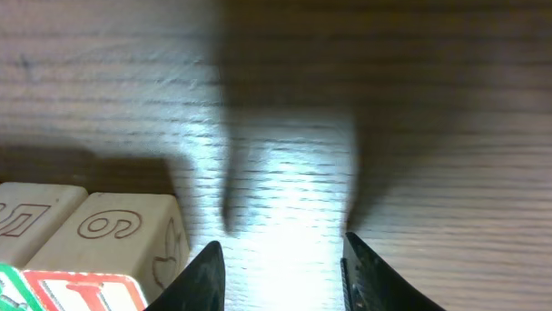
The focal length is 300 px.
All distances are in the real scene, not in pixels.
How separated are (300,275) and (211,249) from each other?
0.042m

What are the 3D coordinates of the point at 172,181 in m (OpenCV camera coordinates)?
(-0.032, 0.008, 0.092)

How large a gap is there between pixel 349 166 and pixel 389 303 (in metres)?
0.037

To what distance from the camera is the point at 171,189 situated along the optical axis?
9.4cm

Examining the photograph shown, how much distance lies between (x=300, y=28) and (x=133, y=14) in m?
0.039

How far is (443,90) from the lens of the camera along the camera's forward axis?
7.1 cm

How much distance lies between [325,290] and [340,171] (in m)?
0.057

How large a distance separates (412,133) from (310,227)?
44 millimetres

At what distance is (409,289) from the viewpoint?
0.061m

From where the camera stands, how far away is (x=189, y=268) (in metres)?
0.074

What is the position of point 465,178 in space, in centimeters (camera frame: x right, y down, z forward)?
(5.4, 0.7, 8.4)

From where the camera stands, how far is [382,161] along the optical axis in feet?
0.272

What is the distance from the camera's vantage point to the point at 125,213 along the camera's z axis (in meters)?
0.087

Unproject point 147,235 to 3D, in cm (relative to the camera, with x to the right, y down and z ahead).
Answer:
(-3.5, 2.2, 8.1)

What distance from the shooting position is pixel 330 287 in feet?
0.377

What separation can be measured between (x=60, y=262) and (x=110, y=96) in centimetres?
4.4

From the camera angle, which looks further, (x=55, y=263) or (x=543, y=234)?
(x=543, y=234)

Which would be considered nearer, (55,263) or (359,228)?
(55,263)

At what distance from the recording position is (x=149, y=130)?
8.3 centimetres

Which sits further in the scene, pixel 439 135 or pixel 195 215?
pixel 195 215

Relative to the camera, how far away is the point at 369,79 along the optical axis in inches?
2.81
